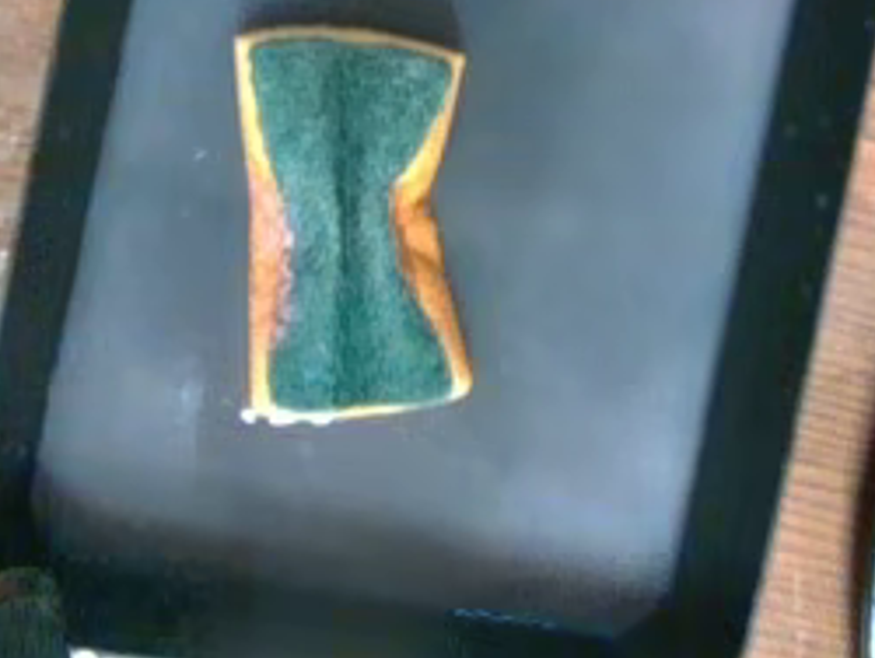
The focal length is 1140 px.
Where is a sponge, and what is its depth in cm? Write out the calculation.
Location: (348, 92)
Endpoints: (349, 28), (357, 413)
Size in pixels = sqrt((357 - 349)^2 + (413 - 28)^2) = 385 px
Actual size: about 9.1 cm
Distance from the camera = focal length * actual size / size in pixels = 1140 * 9.1 / 385 = 26.9 cm
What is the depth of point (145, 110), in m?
0.285
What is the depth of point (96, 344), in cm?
28.5
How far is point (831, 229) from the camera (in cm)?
28.7
